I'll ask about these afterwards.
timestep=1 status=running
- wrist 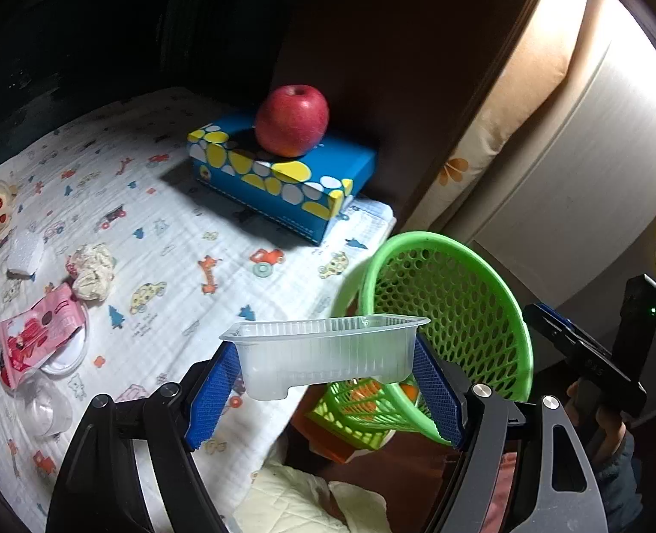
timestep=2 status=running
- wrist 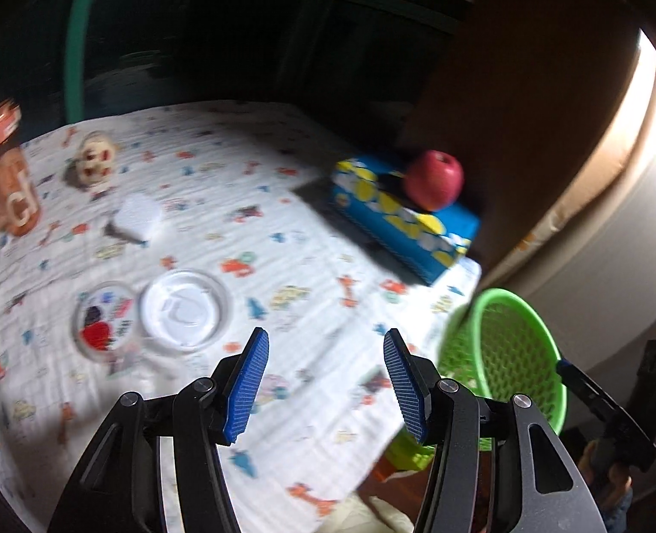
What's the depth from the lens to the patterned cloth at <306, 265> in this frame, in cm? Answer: 33.9
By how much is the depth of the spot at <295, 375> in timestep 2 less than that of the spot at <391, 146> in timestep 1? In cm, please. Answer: 10.6
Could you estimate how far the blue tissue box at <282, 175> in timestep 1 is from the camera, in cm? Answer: 26.6
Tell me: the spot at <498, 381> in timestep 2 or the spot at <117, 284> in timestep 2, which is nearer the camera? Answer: spot at <117, 284> in timestep 2
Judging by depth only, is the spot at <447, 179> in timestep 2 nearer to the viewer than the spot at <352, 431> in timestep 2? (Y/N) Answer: N.
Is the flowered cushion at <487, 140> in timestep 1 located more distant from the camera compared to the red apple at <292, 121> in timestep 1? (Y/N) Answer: Y.
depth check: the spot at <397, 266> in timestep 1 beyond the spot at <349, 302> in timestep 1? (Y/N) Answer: Y.
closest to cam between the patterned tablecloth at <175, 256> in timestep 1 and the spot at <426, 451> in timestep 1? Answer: patterned tablecloth at <175, 256> in timestep 1
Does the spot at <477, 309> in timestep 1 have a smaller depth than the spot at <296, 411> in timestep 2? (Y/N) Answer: N.
